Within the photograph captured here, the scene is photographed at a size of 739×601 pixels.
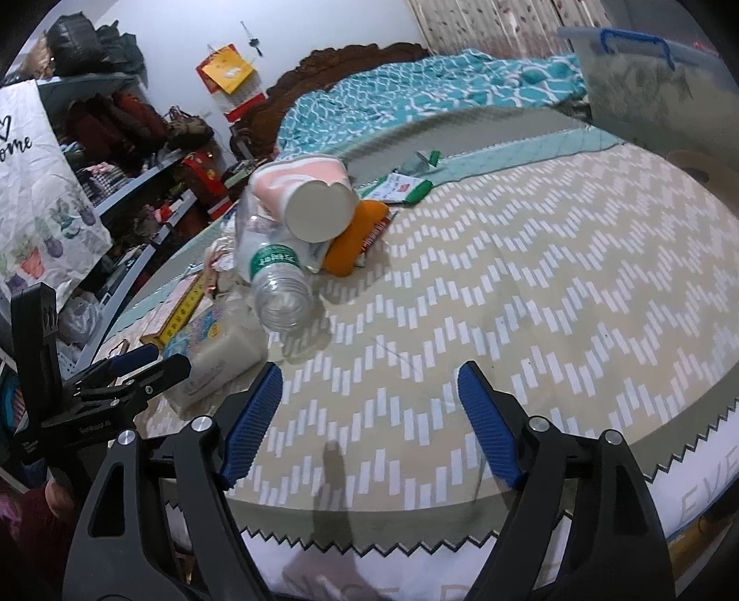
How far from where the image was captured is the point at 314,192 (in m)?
0.185

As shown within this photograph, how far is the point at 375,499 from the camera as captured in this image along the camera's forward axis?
10.5 cm

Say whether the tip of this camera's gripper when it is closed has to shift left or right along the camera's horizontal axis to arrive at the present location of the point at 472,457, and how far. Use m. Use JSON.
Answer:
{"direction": "right", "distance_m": 0.044}

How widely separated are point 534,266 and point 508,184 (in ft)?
0.402

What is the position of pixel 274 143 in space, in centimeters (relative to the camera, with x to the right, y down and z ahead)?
(-76.9, -128.2, 200.6)

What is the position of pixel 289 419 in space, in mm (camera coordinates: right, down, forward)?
(-47, 72, 156)

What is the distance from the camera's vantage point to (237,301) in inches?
8.03

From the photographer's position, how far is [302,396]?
0.164 m

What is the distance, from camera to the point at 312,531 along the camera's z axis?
10.1cm

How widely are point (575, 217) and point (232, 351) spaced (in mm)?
272

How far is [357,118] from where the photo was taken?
3.710 feet

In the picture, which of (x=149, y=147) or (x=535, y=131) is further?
(x=149, y=147)

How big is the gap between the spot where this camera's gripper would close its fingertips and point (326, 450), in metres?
0.048

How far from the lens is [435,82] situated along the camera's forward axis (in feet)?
3.968

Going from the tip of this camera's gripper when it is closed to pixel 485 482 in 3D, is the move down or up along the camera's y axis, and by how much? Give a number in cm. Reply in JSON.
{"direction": "down", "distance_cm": 4.0}

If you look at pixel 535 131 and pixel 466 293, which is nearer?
pixel 466 293

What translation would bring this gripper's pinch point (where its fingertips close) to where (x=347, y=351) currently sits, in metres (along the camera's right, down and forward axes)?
(-0.014, -0.004, 0.046)

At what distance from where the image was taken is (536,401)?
0.351ft

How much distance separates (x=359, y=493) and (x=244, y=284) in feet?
0.782

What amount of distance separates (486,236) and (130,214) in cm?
177.7

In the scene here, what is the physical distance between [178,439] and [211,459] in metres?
0.012

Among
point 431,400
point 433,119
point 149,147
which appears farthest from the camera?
point 149,147

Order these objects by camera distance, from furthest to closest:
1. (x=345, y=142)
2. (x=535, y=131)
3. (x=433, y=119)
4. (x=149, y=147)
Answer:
(x=149, y=147) → (x=345, y=142) → (x=433, y=119) → (x=535, y=131)

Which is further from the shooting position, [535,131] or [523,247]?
[535,131]

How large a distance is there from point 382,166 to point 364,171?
0.101 feet

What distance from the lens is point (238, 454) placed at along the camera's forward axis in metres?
0.065

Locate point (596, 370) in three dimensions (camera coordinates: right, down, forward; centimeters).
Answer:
(10.9, 3.4, 10.1)
